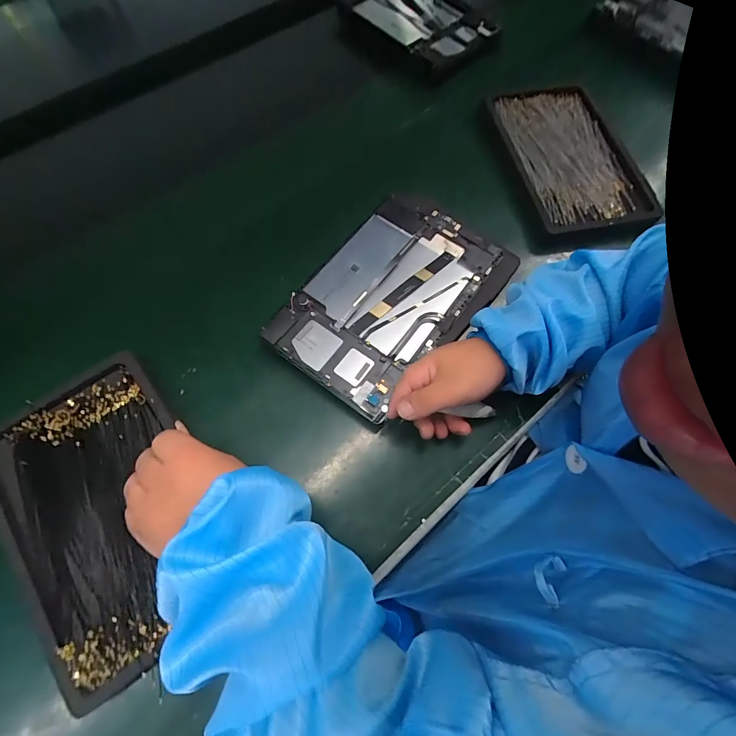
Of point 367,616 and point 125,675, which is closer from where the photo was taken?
point 367,616

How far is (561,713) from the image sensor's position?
148 mm

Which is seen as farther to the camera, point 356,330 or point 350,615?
point 356,330

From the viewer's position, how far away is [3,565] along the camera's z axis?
31.4 centimetres

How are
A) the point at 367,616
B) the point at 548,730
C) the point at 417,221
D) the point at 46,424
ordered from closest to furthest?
the point at 548,730, the point at 367,616, the point at 46,424, the point at 417,221

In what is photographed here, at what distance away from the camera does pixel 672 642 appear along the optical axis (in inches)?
5.83

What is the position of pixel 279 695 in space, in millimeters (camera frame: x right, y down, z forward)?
(-41, 152, 176)

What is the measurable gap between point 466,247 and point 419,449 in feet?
0.745

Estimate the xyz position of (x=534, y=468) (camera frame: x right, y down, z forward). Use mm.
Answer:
(134, 81, 305)

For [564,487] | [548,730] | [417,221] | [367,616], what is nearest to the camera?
[548,730]

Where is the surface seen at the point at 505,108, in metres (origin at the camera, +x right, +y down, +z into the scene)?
(0.189, -0.355, 0.519)

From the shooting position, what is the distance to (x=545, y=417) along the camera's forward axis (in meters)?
0.383

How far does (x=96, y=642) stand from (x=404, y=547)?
9.60 inches

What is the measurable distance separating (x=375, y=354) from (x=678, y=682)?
0.941ft

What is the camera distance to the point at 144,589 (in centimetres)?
30.2

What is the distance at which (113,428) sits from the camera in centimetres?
34.2

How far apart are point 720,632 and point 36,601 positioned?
1.374 ft

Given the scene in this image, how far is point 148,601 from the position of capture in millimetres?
298

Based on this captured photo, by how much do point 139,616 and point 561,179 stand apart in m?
0.616

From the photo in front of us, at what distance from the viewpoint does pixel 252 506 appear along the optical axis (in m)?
0.228

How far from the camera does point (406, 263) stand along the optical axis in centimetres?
40.6

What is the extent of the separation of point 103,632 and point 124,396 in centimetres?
18.9
